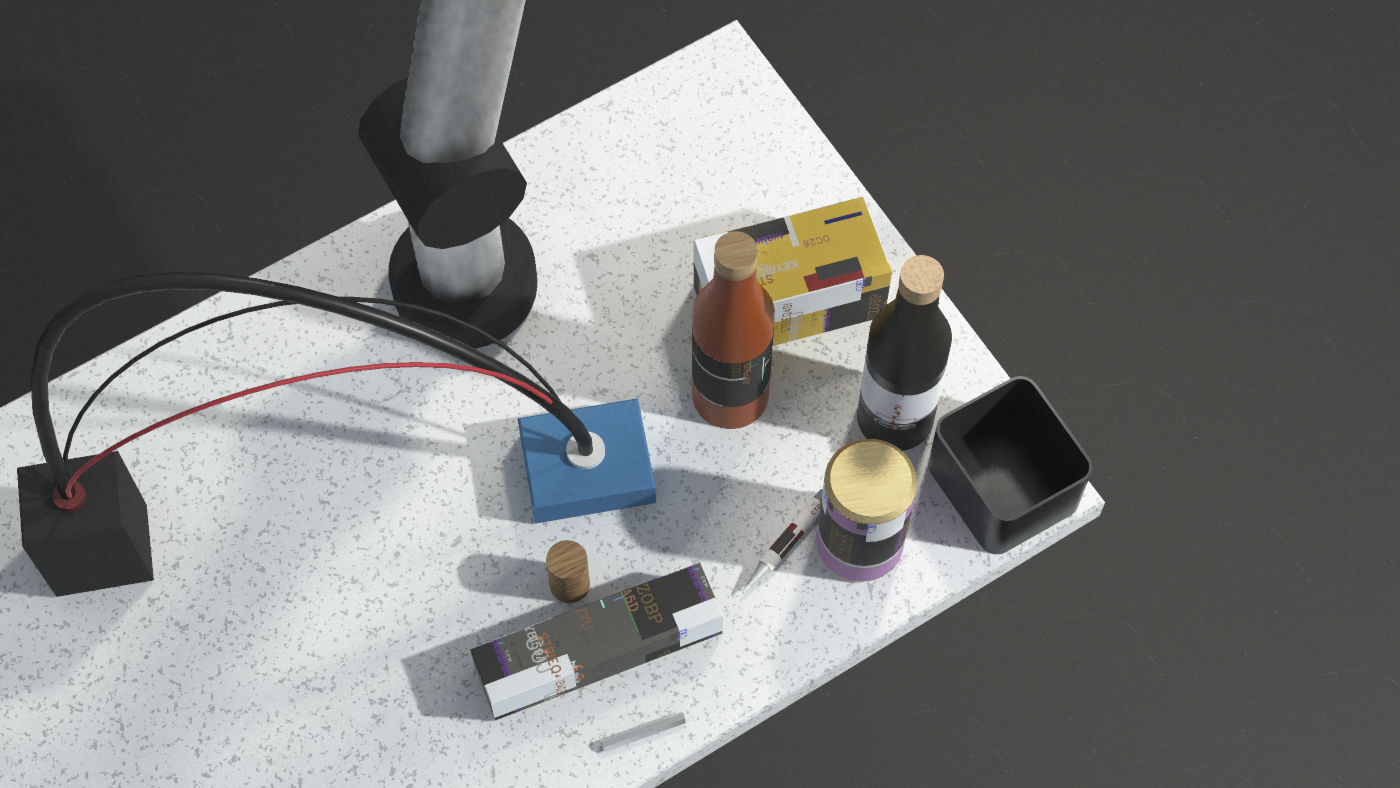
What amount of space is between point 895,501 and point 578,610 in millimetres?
246

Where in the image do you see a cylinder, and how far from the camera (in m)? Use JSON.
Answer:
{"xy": [568, 571], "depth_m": 1.722}

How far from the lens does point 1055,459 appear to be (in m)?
1.80

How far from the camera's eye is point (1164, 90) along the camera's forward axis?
279.1 cm

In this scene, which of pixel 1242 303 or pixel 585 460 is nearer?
pixel 585 460

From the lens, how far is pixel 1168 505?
8.407 ft

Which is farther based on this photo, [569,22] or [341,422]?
[569,22]

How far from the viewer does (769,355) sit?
1.75 meters

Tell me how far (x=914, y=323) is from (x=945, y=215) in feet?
3.54

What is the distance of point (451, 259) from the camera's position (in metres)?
1.77

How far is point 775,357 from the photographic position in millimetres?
1855

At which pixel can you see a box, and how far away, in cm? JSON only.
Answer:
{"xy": [597, 640], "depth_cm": 171.1}

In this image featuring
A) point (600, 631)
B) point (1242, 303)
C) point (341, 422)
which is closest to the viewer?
point (600, 631)

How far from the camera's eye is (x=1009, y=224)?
2712 millimetres

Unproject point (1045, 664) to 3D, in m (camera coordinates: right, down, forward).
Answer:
(0.363, 0.284, 2.484)

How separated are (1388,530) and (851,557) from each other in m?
1.04

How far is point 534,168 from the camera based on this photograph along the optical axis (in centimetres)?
192.8

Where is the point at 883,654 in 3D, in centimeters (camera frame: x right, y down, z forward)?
(19.3, 27.4, 248.8)

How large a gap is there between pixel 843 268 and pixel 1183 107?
3.632ft
